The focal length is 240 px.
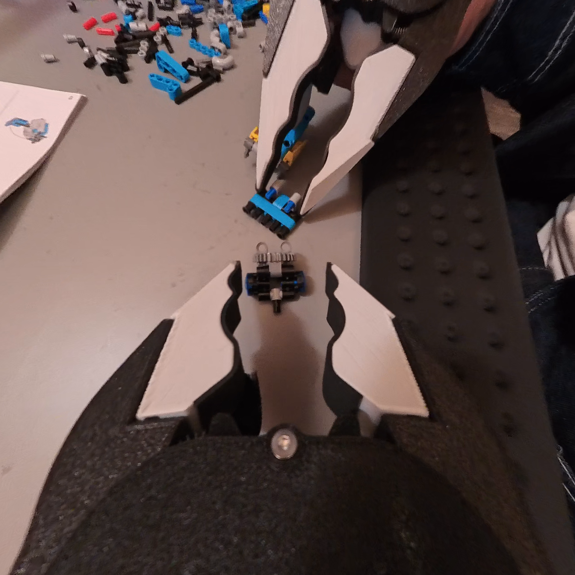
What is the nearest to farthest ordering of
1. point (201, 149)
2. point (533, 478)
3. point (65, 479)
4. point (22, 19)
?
point (65, 479) < point (533, 478) < point (201, 149) < point (22, 19)

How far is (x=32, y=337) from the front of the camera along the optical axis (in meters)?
0.151

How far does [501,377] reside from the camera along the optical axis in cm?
13.3

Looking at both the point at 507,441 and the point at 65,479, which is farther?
the point at 507,441

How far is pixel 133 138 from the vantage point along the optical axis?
0.208 meters

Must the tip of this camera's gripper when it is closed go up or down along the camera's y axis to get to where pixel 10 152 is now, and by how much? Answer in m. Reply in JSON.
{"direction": "up", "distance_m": 0.092}

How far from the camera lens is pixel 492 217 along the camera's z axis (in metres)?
0.168

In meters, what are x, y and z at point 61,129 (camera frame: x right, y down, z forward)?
(-0.190, -0.133, 0.203)

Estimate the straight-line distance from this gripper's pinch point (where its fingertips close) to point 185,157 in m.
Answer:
0.140

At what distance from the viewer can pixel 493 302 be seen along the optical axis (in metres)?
0.147

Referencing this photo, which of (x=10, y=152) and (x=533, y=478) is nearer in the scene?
(x=533, y=478)

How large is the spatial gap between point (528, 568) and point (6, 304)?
0.253m

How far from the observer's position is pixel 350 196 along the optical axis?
0.202m

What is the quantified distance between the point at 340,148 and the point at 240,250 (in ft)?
0.311

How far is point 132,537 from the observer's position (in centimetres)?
4.0

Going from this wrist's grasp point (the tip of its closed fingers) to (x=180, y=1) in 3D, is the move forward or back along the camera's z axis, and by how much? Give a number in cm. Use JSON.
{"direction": "forward", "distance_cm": 12.7}

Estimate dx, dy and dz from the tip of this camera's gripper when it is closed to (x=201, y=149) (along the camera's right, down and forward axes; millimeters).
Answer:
(-74, -105, 57)

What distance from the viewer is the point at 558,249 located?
0.219 metres

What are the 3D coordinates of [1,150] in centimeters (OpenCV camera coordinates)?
(-22.5, -10.8, 19.0)

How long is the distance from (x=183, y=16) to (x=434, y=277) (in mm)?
370

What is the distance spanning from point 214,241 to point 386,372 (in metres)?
0.150

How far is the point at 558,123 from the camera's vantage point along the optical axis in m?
0.191

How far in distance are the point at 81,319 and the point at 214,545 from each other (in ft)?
0.559

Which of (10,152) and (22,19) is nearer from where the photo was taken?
(10,152)

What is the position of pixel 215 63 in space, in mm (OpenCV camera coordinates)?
(-71, -222, 238)

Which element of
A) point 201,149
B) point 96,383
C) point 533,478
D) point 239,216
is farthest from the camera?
point 201,149

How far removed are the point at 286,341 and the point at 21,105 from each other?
0.306 meters
